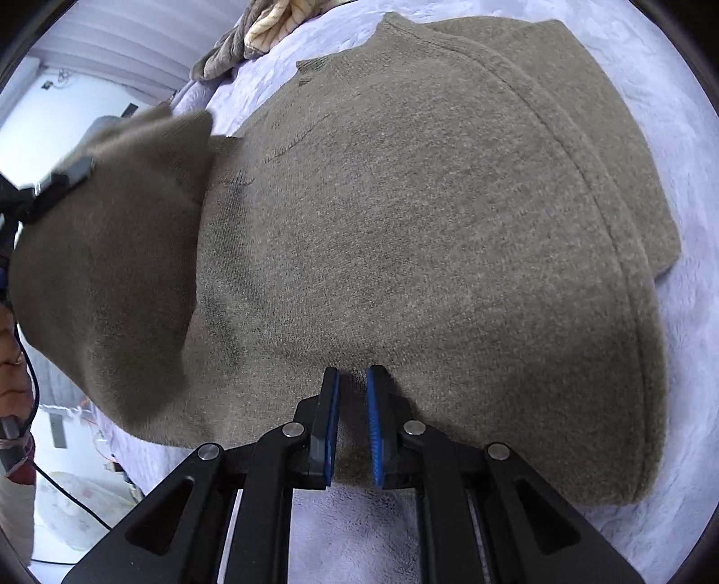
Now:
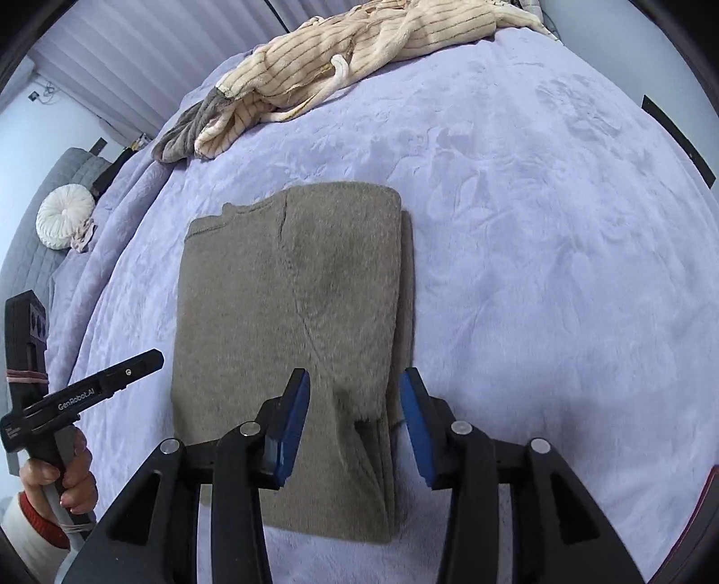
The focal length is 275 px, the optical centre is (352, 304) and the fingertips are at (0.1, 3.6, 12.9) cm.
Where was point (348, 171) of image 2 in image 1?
[469, 4]
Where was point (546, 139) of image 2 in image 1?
out of view
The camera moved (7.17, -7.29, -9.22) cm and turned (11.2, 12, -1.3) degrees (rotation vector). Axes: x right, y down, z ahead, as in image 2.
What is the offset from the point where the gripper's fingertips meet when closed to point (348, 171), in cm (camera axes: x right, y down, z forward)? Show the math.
Same point in image 1: (469, 4)
Lens distortion: too large to triangulate
Estimated depth ≈ 24.3 cm
Right of the camera ≈ -0.4 cm
Down from the camera ≈ -12.8 cm
Offset = (right, down, depth) - fingertips = (-0.4, -12.8, 24.3) - (0.1, 3.6, 12.9) = (-0.5, -16.4, 11.4) cm
Between the fingers? no
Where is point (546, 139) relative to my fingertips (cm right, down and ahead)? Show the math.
Same point in image 1: out of view, so can't triangulate
Estimated depth ≈ 15.9 cm
Right of the camera ≈ 16.6 cm
Down from the camera ≈ -14.2 cm
Offset = (right, down, depth) - fingertips = (16.6, -14.2, 15.9) - (0.1, 3.6, 12.9) = (16.5, -17.8, 3.0) cm
Between the fingers? no
